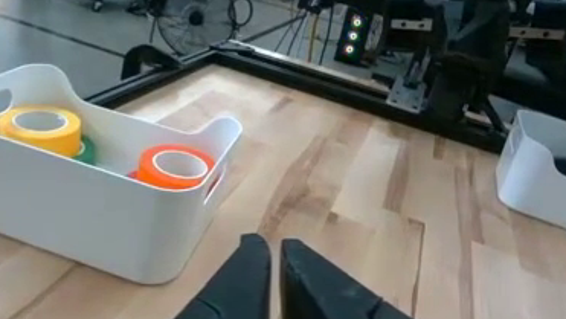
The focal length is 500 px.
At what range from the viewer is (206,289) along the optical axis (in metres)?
0.078

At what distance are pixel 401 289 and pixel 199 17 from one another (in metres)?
3.295

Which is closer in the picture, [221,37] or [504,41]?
[504,41]

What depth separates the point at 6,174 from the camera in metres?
0.297

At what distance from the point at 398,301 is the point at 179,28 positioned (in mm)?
3292

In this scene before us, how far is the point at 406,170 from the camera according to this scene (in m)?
0.602

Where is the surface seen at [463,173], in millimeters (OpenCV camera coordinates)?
(221, 17, 638)

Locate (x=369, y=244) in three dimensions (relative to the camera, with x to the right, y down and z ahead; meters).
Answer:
(0.074, 0.074, 0.438)

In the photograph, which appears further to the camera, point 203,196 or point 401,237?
point 401,237

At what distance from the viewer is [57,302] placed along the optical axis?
288 millimetres

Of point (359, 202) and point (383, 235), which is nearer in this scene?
point (383, 235)

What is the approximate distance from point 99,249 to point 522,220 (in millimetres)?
450

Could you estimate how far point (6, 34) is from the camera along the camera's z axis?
10.053 ft

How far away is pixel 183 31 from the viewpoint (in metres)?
3.408

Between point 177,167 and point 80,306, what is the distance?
0.416 feet

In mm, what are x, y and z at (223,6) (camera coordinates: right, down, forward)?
(-426, -1069, 3462)

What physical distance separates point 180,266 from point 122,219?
0.205 feet

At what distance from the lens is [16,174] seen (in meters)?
0.295

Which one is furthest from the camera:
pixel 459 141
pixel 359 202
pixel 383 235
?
pixel 459 141

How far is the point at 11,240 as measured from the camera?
0.324 m

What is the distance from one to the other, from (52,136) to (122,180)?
0.389 ft

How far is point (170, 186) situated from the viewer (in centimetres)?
34.4

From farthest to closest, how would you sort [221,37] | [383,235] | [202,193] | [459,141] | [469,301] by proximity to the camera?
1. [221,37]
2. [459,141]
3. [383,235]
4. [469,301]
5. [202,193]
